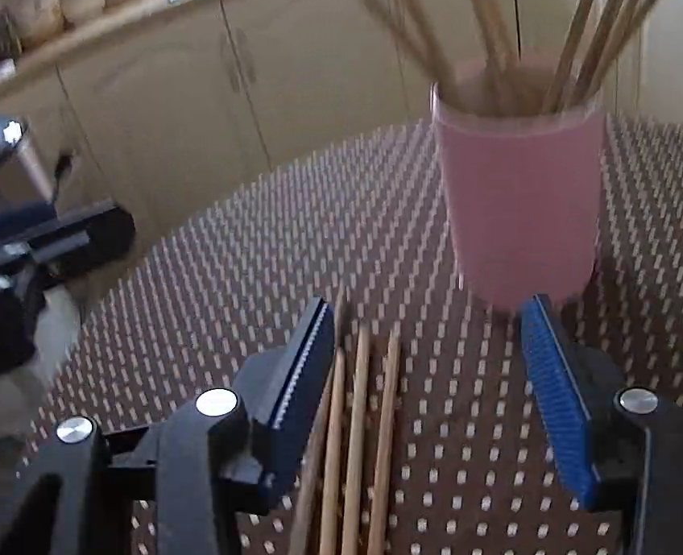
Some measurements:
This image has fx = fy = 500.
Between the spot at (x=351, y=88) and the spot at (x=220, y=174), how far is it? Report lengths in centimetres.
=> around 38.4 centimetres
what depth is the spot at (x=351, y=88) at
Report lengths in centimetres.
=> around 116.0 centimetres
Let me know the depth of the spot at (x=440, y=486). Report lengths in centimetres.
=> around 18.0 centimetres
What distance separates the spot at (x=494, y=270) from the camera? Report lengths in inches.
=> around 8.6 inches
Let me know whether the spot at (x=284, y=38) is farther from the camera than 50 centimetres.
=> yes
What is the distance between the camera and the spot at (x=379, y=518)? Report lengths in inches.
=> around 6.9 inches
